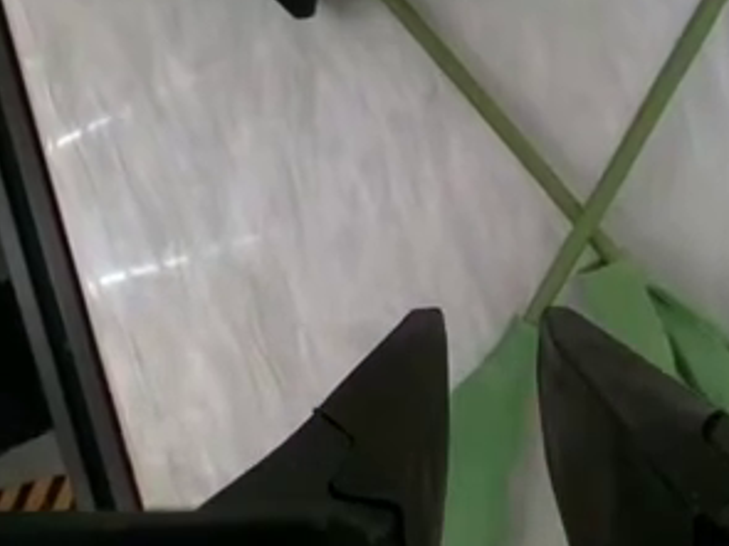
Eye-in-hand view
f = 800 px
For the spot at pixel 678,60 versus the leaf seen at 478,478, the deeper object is the leaf seen at 478,478.
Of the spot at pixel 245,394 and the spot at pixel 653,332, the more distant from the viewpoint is the spot at pixel 245,394.
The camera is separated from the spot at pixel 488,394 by 18.1 centimetres.
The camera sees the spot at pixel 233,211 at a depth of 20.3 centimetres.
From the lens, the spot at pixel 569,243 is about 17.2 centimetres away.
